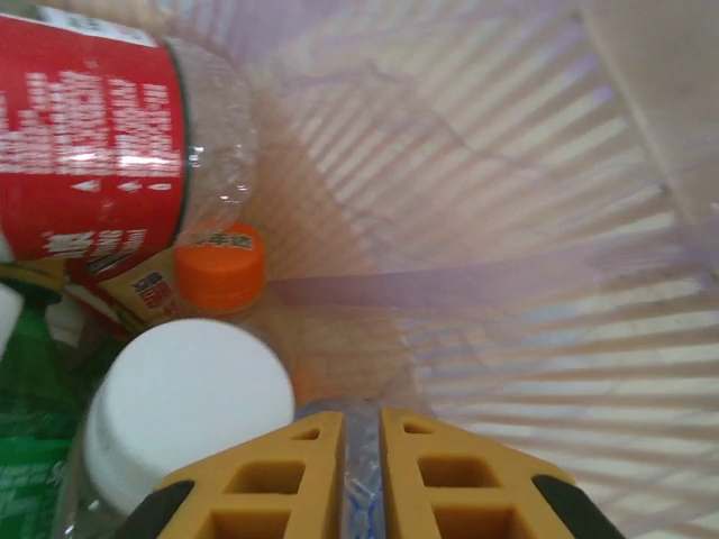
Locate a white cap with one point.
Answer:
(185, 398)

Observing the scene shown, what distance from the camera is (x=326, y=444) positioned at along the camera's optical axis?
74mm

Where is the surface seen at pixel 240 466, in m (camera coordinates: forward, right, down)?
(0.069, -0.018, 0.032)

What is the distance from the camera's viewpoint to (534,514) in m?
0.055

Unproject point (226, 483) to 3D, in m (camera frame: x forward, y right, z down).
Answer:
(0.064, -0.019, 0.032)

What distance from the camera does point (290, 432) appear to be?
3.12 inches

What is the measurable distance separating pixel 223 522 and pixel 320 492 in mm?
14

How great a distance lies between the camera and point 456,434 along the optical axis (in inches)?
3.01

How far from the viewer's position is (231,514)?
0.058m

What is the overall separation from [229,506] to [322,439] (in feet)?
0.070

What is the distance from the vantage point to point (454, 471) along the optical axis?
72mm

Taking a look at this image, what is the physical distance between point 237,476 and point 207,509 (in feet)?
0.034

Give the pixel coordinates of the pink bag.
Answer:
[506,225]

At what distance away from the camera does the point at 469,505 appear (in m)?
0.058

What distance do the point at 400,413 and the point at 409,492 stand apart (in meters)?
0.026

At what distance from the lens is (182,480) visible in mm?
64
